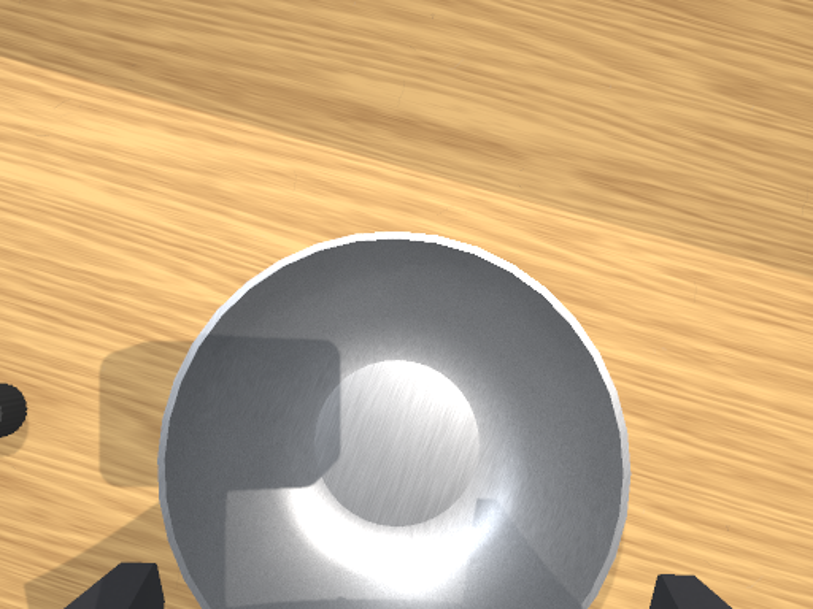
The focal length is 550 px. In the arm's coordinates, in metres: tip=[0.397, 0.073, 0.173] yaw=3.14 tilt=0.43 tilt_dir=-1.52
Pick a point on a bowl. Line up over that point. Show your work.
Bowl: pixel (393, 438)
Where the gripper would land: (416, 436)
Error right in the image ≈ -0.012 m
Error up in the image ≈ -0.001 m
Image right, in the arm's axes = (cos(yaw), sin(yaw)) = (cos(3.14), sin(3.14)) = (-1.000, 0.002)
Image up, in the arm's axes = (-sin(yaw), cos(yaw)) = (-0.002, -1.000)
Move = error right × image right + error up × image up = -0.012 × (-1.000, 0.002) + (-0.001) × (-0.002, -1.000) = (0.012, 0.001) m
Target = tip + move = (0.397, 0.073) + (0.012, 0.001) = (0.409, 0.074) m
Distance to move = √(0.012² + 0.001²) = 0.012 m
Already lined up (within 0.02 m)? 0.012 < 0.02, so yes
